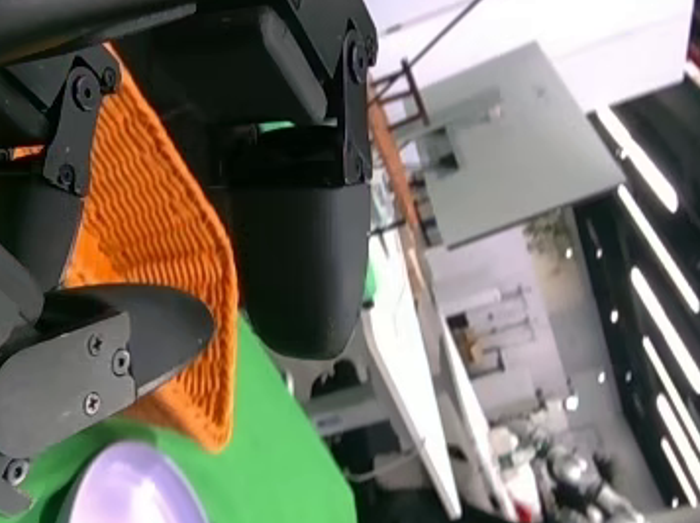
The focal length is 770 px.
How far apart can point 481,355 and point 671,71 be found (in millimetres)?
3083

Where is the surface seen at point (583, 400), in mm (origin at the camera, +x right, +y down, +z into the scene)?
(1480, 882, 5232)

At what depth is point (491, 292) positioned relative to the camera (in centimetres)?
530.6

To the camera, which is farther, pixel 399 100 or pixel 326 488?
pixel 399 100

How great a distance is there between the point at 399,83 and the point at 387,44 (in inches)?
27.55

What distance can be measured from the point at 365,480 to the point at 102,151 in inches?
65.03

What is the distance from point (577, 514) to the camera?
2.462 m

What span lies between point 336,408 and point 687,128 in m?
3.962

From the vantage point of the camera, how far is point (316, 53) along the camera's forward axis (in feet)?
0.402

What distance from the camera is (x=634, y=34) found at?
90.03 inches

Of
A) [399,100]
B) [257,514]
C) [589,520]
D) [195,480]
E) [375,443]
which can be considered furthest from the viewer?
[589,520]

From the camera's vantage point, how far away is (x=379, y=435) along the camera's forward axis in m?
2.027

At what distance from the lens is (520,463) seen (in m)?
3.006

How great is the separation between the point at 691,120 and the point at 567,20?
2.830m

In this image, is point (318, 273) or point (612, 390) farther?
point (612, 390)

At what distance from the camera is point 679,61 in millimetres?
2451

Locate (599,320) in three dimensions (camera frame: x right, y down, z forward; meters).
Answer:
(1.589, 0.368, 5.225)

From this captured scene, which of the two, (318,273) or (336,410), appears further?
(336,410)

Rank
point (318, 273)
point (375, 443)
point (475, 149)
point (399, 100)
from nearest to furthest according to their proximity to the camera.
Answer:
point (318, 273) → point (399, 100) → point (475, 149) → point (375, 443)

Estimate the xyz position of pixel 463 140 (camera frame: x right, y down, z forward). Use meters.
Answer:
(0.238, -0.259, 1.658)

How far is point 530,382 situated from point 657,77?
3.133m

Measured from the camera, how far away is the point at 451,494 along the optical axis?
1617 mm

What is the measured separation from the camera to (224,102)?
12.6 centimetres
